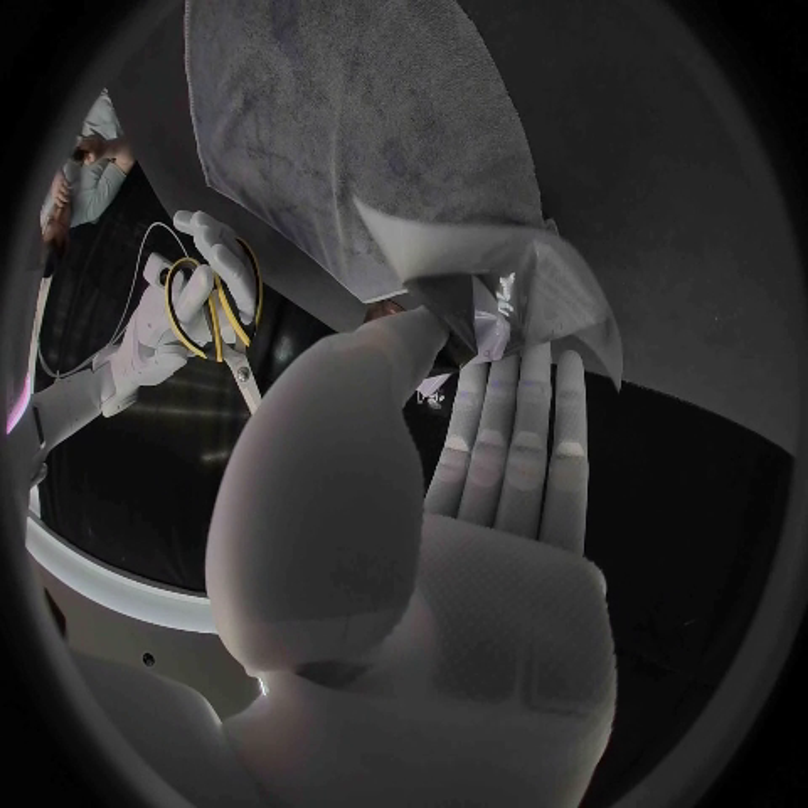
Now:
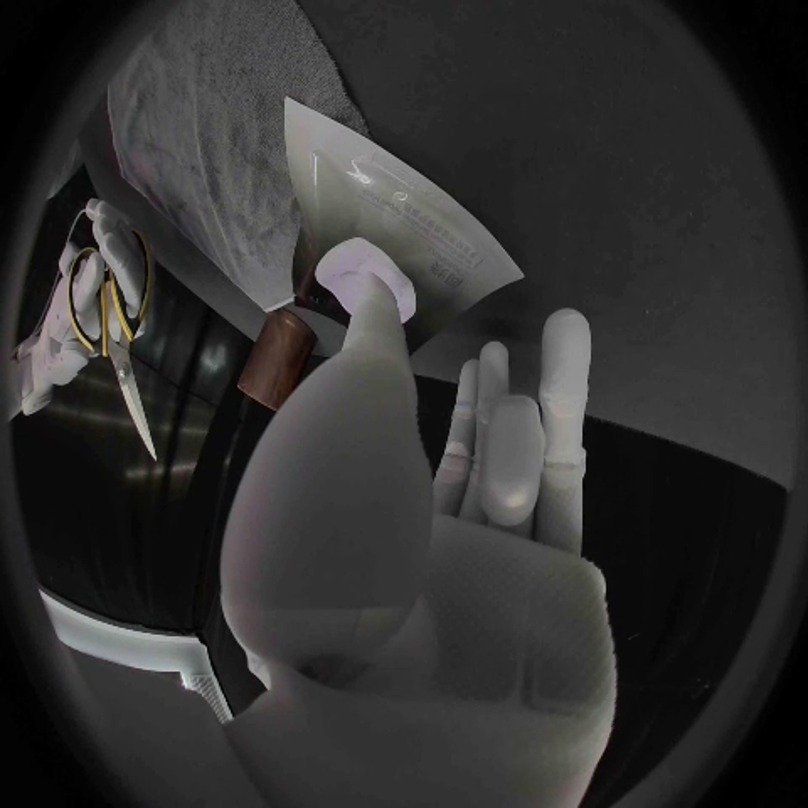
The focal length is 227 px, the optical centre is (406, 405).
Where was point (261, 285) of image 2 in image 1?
[369, 280]
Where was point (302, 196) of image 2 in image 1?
[454, 209]
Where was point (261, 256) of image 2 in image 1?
[381, 255]
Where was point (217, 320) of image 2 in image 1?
[291, 314]
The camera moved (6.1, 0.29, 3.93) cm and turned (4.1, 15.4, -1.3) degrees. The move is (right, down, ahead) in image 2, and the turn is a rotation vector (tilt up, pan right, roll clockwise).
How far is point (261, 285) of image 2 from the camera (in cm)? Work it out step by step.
In image 1: (369, 280)
Lens distortion: too large to triangulate
Depth by eye ≈ 24.1 cm
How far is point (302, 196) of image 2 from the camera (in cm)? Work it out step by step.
In image 1: (454, 209)
Lens distortion: too large to triangulate
Depth by eye ≈ 10.6 cm
